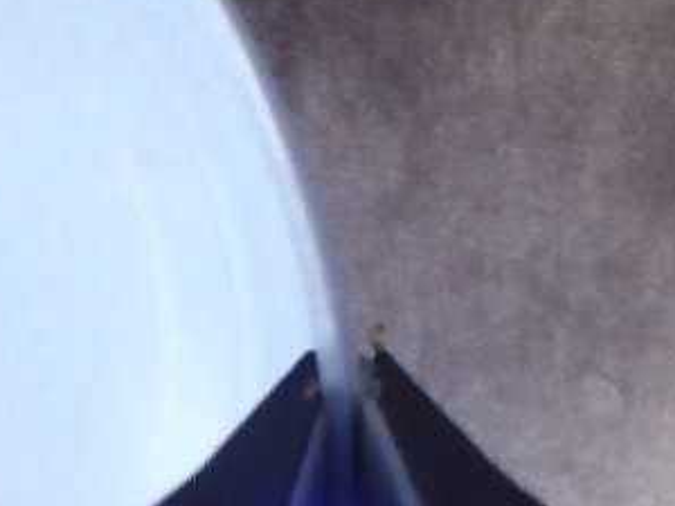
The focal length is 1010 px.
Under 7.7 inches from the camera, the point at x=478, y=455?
Yes

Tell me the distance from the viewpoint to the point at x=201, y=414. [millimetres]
Around 164 millimetres

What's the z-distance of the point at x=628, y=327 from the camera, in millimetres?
Around 225 millimetres

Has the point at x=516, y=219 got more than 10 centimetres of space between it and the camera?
Yes

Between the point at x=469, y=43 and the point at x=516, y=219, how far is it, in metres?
Around 0.043 metres

